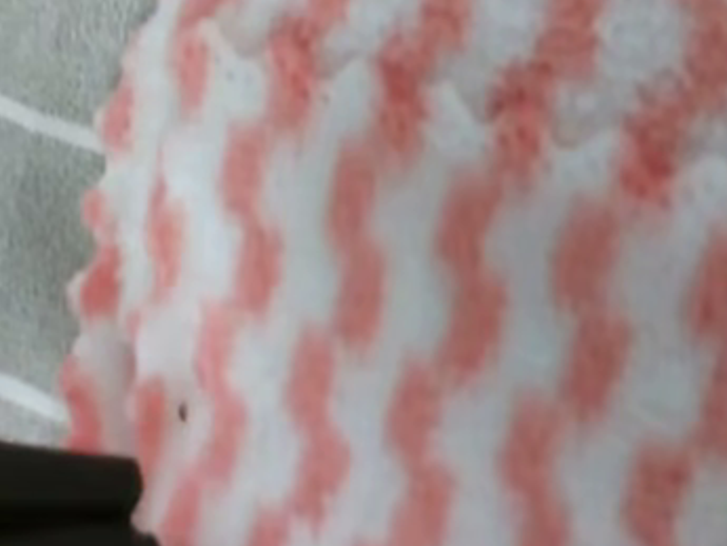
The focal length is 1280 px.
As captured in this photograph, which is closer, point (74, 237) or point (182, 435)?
point (182, 435)

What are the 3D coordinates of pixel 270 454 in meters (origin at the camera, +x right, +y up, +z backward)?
(-0.011, -0.022, -0.156)

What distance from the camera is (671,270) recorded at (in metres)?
0.13

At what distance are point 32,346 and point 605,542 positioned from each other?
92mm

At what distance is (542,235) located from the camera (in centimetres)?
13.8

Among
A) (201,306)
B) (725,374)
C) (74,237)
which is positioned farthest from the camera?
(74,237)

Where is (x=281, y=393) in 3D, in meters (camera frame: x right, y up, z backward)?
(-0.010, -0.015, -0.155)

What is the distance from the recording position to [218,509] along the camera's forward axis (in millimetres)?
158

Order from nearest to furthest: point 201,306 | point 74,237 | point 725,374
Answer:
1. point 725,374
2. point 201,306
3. point 74,237

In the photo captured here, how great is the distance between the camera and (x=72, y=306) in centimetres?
18.1

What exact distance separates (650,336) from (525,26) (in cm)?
3.7

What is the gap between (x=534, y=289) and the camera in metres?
0.14

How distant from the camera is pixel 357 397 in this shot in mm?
150

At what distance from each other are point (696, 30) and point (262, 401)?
6.6cm

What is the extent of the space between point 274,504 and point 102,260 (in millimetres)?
44

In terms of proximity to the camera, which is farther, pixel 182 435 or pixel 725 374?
pixel 182 435

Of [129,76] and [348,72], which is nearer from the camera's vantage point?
[348,72]

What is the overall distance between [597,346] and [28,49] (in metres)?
0.10

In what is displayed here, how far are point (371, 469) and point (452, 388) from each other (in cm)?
1.5

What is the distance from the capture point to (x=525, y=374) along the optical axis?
0.14 m

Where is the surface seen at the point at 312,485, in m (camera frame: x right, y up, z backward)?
(-0.006, -0.026, -0.153)

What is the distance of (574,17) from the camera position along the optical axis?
0.464ft

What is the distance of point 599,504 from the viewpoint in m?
0.14
